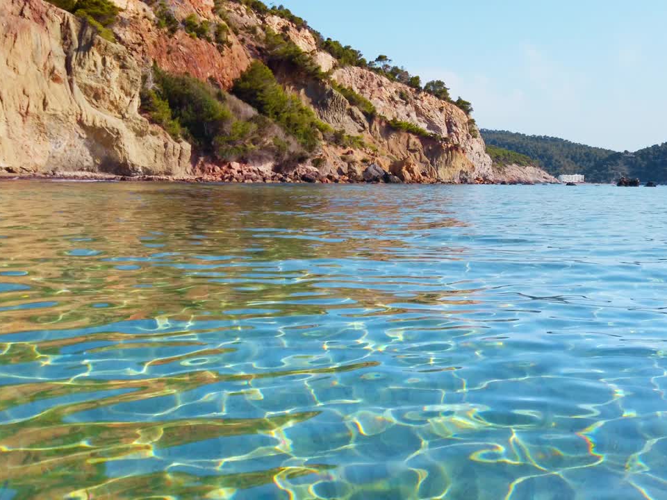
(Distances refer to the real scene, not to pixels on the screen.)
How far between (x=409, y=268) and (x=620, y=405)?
365 cm

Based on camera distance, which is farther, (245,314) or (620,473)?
(245,314)

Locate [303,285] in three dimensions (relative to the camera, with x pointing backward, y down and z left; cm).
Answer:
(-532, 31, 26)

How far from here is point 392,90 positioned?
79727mm

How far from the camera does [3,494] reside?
6.17 ft

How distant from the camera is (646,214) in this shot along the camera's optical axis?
59.1 ft

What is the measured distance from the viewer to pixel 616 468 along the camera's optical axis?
2.29 meters

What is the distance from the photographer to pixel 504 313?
4489 mm

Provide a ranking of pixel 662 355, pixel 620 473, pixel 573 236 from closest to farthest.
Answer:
pixel 620 473 → pixel 662 355 → pixel 573 236

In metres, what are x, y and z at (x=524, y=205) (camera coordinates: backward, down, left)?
(-22.39, -1.58, -6.81)

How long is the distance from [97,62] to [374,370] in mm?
33546

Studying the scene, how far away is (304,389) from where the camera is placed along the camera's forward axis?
291 centimetres

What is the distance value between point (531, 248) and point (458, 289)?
3477 mm

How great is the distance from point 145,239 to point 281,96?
153 ft

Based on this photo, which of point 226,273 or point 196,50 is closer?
point 226,273

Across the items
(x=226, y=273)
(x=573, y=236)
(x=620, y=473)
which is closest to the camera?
(x=620, y=473)

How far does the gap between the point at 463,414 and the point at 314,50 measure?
208 ft

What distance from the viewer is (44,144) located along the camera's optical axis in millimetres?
28023

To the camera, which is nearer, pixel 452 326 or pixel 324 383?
pixel 324 383

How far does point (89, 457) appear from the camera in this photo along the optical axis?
84.7 inches

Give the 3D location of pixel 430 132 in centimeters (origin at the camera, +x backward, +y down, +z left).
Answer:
(-7541, -1435, -1175)

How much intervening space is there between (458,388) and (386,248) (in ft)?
16.8

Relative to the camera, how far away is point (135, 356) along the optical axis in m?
3.28
